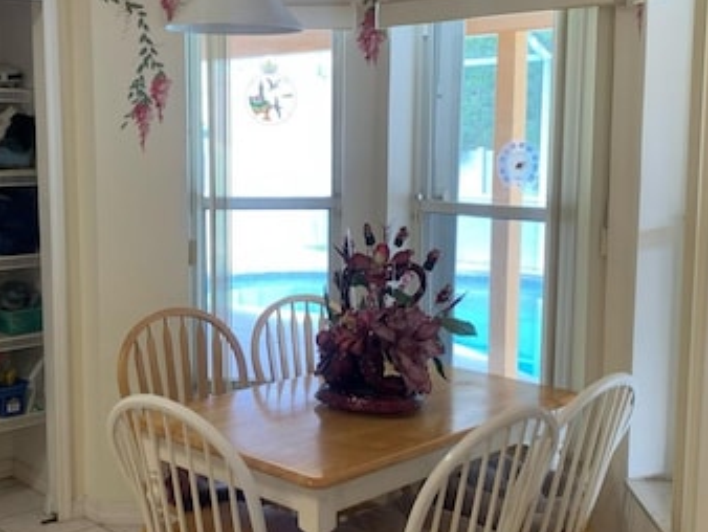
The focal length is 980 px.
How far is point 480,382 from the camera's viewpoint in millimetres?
3126

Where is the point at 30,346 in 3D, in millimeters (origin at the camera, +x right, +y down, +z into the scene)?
(-1324, 331, 3908)

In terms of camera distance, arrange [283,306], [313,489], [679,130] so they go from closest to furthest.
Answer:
[313,489] < [679,130] < [283,306]

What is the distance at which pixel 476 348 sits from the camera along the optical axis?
11.9 feet

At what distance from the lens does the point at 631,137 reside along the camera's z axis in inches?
117

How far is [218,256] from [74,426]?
879 millimetres

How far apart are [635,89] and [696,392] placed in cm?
95

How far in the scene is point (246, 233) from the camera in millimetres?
3882

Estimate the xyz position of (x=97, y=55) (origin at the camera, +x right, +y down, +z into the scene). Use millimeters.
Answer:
(-950, -780, 3551)

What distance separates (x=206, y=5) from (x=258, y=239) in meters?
1.66

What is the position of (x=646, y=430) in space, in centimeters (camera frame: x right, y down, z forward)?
(87, 49, 302)

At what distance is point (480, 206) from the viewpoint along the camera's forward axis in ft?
11.6

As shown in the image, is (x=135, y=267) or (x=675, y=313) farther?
(x=135, y=267)

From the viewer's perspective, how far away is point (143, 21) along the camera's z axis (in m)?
3.58

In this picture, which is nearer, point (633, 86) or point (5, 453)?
point (633, 86)

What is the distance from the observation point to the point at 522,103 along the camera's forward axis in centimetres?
336

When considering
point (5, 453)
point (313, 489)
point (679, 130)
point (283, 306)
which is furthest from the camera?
point (5, 453)

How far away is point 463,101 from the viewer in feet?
11.7

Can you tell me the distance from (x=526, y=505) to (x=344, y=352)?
24.9 inches

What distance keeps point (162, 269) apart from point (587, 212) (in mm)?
1572

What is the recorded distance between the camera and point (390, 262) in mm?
2690

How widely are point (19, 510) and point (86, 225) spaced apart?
3.99 ft

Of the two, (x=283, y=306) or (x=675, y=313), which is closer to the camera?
(x=675, y=313)
